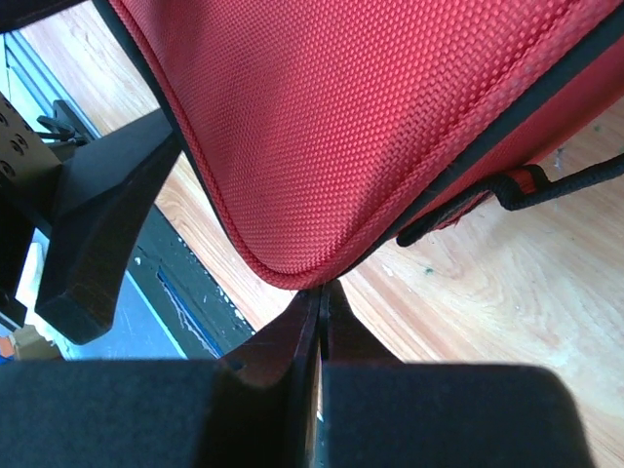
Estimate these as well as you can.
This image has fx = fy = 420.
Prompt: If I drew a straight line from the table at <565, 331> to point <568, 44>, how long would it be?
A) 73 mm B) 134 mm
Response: B

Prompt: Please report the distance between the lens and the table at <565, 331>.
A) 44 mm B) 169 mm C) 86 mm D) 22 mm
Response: B

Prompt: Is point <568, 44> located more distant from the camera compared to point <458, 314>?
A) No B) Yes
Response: A

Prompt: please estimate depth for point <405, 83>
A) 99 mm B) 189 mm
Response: A

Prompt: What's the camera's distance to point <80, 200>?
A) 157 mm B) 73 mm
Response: A

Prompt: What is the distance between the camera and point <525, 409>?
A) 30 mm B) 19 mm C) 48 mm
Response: A

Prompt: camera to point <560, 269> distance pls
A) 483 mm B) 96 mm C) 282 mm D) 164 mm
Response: D

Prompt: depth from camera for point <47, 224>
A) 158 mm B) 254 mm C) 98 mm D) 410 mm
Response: A

